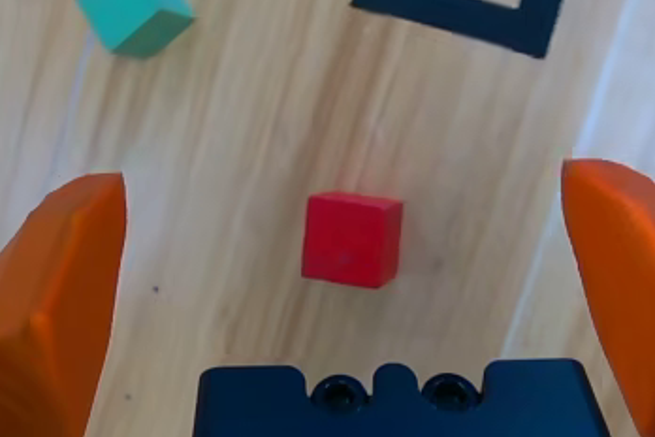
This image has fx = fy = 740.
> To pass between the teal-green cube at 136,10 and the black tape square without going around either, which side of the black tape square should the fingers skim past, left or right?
left
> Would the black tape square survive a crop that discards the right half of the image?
no
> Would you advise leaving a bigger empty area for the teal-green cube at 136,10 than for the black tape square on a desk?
no
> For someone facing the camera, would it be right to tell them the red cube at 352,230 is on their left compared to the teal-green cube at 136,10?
yes
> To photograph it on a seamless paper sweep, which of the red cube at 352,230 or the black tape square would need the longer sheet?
the black tape square
